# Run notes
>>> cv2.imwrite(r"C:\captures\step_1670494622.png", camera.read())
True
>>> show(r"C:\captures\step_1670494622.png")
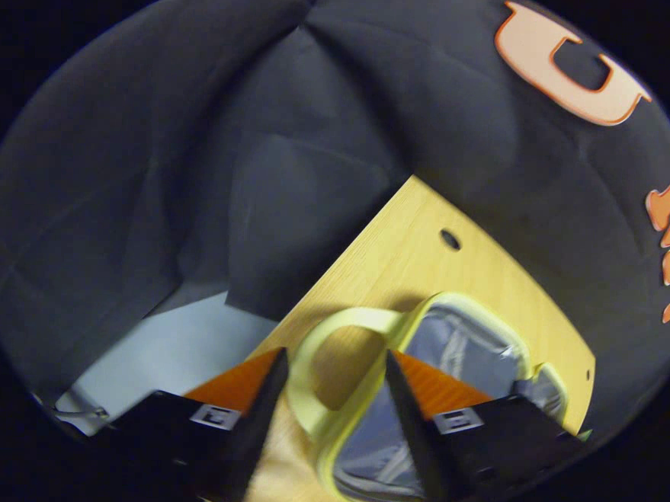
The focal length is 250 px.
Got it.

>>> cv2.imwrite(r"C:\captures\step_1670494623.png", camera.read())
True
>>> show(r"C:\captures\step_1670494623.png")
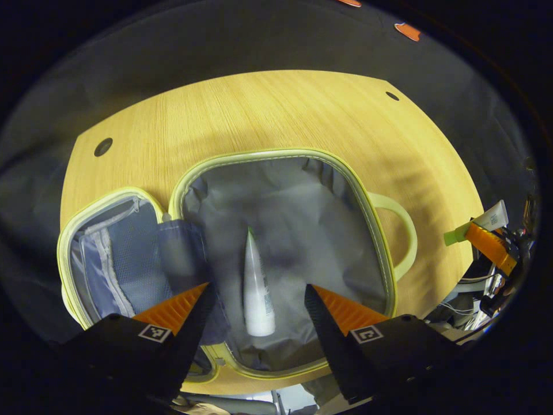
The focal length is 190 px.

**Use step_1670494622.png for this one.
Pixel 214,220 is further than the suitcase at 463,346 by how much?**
15 inches.

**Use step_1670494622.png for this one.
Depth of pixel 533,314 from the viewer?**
16 inches.

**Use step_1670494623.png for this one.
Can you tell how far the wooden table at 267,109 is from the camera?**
13 inches.

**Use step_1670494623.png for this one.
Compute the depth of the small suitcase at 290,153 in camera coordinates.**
9 inches.

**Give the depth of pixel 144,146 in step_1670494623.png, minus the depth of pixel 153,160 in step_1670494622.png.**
-2 inches.

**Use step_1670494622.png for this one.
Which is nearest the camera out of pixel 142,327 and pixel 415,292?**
Pixel 415,292.

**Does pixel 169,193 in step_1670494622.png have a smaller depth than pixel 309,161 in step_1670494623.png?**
No.

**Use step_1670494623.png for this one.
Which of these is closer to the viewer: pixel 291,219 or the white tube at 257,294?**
The white tube at 257,294.

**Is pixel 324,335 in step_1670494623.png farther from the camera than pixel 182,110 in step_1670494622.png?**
No.

